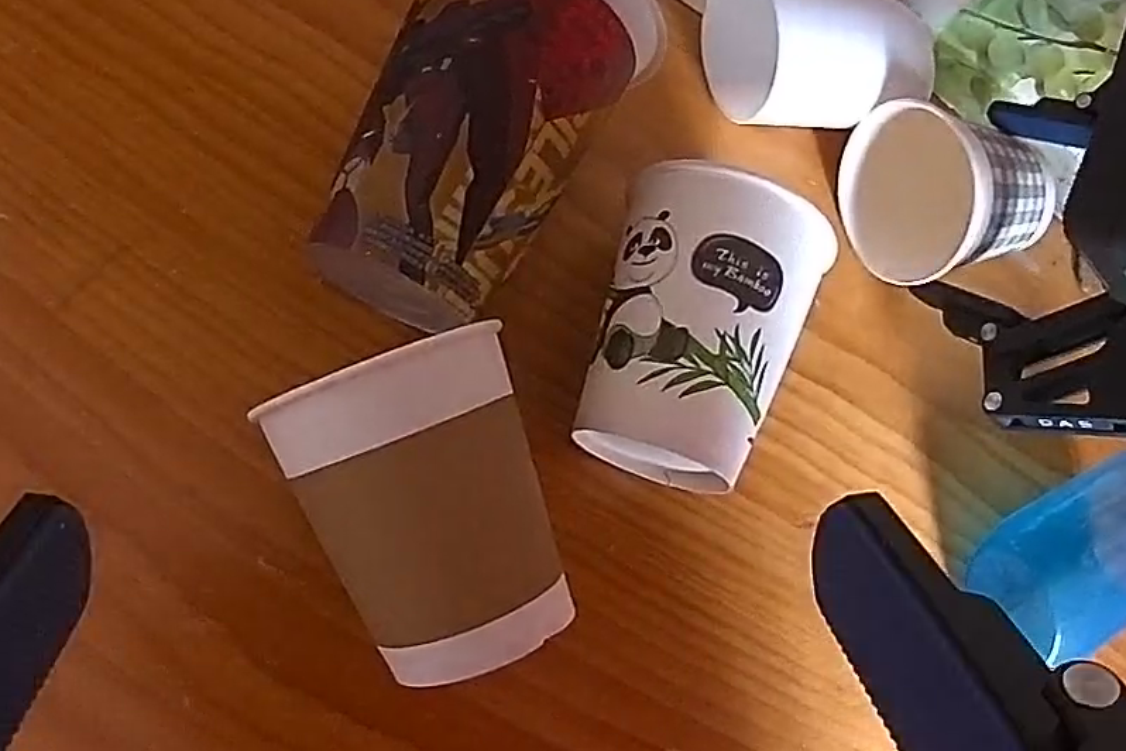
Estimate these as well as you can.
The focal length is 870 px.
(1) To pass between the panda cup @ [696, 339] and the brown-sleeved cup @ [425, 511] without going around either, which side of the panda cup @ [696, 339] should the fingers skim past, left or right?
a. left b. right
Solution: a
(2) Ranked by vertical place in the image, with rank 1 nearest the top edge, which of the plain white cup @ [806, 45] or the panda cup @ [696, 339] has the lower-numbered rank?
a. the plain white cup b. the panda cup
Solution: a
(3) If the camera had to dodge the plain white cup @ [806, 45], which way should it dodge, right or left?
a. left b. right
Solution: a
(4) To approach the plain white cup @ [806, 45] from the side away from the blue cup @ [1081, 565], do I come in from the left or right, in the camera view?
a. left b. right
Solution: a
